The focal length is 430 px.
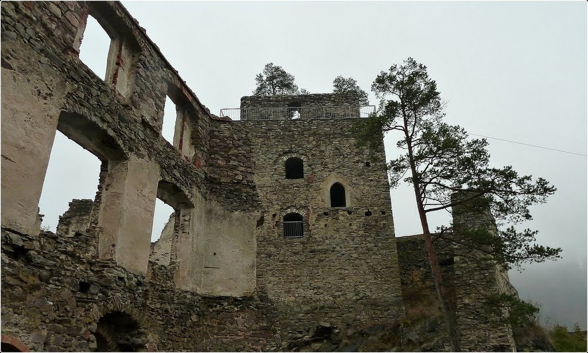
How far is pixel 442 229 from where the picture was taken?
11.0m

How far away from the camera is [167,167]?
921 cm

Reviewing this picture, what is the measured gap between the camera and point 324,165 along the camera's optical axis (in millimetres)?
18094

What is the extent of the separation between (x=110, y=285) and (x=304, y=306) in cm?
971

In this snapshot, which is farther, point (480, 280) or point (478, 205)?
point (480, 280)

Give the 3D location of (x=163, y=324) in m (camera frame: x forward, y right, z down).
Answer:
(8.09, -2.46, 2.79)

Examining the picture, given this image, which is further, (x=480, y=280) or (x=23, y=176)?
(x=480, y=280)

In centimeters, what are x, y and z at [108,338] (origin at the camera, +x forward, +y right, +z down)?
(722, -312, 273)

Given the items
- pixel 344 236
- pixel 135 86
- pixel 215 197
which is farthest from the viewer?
pixel 344 236

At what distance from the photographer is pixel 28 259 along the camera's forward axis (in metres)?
5.69

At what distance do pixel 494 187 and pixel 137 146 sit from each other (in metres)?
8.47

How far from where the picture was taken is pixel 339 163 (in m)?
18.1

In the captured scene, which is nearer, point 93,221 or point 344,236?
point 93,221

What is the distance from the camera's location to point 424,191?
11203mm

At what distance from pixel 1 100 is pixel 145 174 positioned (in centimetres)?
306

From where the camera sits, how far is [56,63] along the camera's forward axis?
21.7 ft

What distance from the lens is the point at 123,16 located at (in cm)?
848

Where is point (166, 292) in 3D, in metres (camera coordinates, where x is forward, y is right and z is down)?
(8.45, -2.51, 2.28)

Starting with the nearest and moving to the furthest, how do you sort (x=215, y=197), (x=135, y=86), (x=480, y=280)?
1. (x=135, y=86)
2. (x=215, y=197)
3. (x=480, y=280)

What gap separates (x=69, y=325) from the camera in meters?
6.10

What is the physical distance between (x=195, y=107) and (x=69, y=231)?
6405 mm

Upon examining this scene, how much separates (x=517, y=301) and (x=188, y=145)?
28.1 feet

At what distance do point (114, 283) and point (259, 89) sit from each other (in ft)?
62.6
